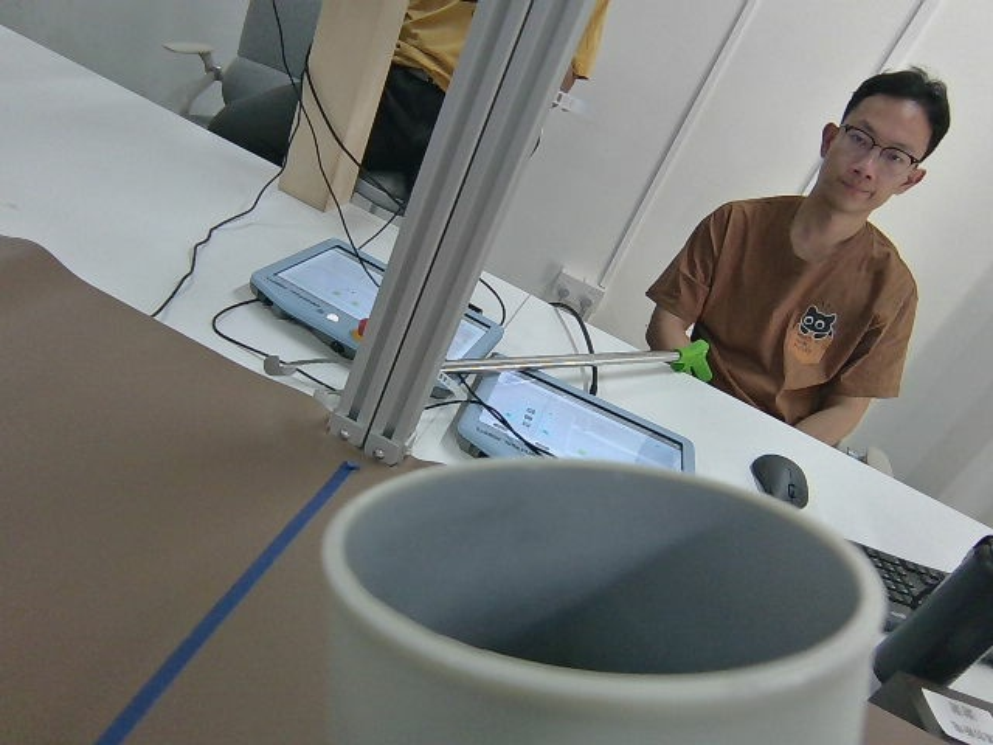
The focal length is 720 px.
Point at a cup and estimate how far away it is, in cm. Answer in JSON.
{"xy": [522, 601], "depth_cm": 15.1}
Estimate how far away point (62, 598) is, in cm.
40.0
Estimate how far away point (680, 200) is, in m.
2.322
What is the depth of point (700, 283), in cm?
153.8
